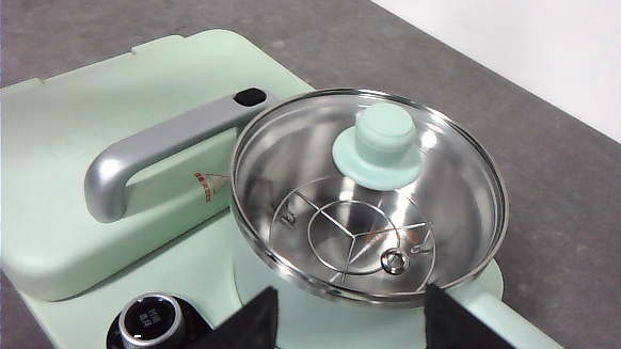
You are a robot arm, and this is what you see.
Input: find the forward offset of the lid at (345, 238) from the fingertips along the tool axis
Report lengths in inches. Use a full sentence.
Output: The lid at (345, 238) lies ahead of the gripper tips, along the gripper axis, by 7.2 inches.
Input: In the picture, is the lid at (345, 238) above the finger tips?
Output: Yes.
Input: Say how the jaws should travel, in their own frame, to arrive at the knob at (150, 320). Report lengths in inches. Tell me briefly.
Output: Shift 4.4 inches left, 3.7 inches down and 4.7 inches forward.
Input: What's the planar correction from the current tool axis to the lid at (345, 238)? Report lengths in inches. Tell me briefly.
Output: The gripper should go 0.1 inches left and 3.0 inches down.
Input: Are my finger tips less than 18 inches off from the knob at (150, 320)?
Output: yes
